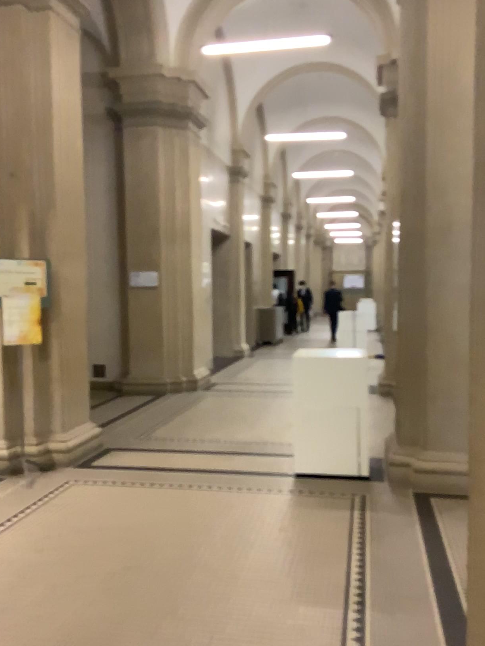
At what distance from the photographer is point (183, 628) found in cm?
279

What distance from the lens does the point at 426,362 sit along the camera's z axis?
15.6 feet

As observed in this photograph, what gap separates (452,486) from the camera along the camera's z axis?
14.6 ft

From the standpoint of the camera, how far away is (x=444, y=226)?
4.64 metres

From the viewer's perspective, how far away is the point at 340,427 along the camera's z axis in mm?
4969

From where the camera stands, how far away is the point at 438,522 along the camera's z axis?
4.02m

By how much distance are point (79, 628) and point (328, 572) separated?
1289 millimetres

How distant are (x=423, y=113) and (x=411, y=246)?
1.05 meters

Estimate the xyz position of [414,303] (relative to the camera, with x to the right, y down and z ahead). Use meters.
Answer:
(1.34, -0.16, 4.83)

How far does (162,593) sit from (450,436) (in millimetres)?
2537

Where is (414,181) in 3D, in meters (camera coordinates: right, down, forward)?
(1.34, -1.10, 4.80)

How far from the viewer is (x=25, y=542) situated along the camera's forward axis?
3.74 metres

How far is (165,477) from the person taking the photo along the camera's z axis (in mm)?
4943

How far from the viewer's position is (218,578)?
10.7 ft

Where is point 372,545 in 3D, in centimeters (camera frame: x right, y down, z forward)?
(77, 131, 363)
